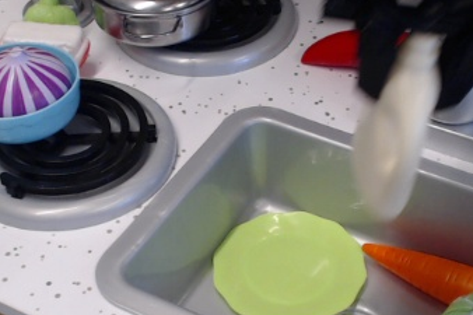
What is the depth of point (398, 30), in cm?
37.5
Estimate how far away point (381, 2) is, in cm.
37.4
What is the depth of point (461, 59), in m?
0.397
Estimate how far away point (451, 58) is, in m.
0.411
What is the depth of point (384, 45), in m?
0.382
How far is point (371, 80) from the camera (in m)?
0.401
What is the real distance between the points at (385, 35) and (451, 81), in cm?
5.0
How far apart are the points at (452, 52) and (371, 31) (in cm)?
5.5
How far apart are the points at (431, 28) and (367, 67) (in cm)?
3.4
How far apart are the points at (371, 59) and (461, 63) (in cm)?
4.3
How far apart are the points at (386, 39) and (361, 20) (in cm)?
1.5
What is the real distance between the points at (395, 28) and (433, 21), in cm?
2.1
